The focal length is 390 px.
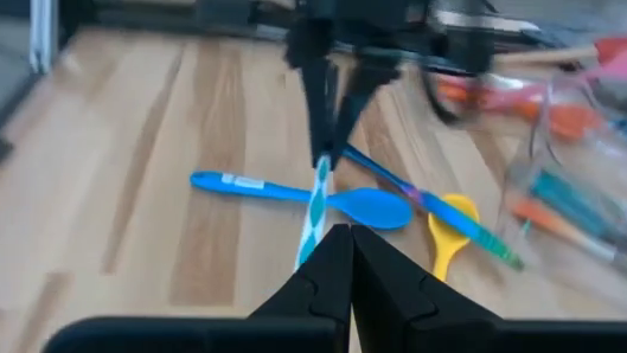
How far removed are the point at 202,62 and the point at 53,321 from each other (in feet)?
1.14

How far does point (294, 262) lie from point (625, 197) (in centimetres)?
37.2

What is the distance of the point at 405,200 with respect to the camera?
1.220 ft

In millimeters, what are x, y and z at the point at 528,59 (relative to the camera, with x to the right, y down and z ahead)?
(266, -145, 475)

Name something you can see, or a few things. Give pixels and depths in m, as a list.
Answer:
- thin multicoloured stick [433, 206]: 0.350 m

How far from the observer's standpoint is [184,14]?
0.55 meters

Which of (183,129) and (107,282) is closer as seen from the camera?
(107,282)

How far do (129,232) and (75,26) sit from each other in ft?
1.19

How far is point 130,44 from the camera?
0.51m

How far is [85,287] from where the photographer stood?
27.6 cm

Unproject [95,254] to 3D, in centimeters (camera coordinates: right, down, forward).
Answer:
(-16.7, 5.9, 29.4)

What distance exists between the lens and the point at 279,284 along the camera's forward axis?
296 millimetres

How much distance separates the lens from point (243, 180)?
34.9 centimetres

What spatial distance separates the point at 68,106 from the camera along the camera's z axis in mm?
410

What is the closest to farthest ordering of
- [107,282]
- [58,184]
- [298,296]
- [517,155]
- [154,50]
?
[298,296]
[107,282]
[58,184]
[517,155]
[154,50]

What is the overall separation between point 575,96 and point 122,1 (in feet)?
2.06

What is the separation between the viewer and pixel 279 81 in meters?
0.49

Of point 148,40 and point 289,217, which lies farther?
point 148,40
